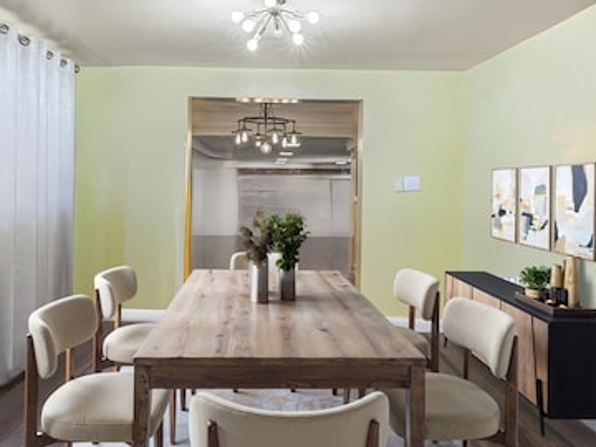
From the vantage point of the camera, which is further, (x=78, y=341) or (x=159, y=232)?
(x=159, y=232)

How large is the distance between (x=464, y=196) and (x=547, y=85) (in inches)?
62.0

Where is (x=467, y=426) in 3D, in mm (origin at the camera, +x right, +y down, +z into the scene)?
(621, 742, 1933)

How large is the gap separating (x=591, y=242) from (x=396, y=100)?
233 centimetres

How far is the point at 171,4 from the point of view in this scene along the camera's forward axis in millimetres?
2779

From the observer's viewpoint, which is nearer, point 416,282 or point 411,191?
point 416,282

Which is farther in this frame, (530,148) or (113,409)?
(530,148)

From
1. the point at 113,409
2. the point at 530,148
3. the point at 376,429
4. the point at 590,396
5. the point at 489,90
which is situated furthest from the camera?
the point at 489,90

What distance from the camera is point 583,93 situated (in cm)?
293

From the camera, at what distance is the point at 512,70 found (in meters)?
3.79

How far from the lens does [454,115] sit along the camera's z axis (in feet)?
15.5

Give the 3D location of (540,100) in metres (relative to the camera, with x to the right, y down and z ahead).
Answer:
(1.63, -0.84, 3.40)

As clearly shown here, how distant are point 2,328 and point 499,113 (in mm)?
3979

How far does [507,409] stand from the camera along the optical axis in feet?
6.46

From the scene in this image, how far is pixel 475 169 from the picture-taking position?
4492mm

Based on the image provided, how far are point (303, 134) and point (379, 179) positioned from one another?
6.65 feet

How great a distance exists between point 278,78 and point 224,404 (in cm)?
375

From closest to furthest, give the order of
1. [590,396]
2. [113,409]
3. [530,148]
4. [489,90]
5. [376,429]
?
[376,429] < [113,409] < [590,396] < [530,148] < [489,90]

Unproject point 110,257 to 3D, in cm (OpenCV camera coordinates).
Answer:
(-176, 31, 458)

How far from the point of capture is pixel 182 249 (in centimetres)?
464

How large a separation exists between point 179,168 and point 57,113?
46.4 inches

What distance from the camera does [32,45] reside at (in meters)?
3.31

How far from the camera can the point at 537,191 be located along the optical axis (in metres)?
3.39
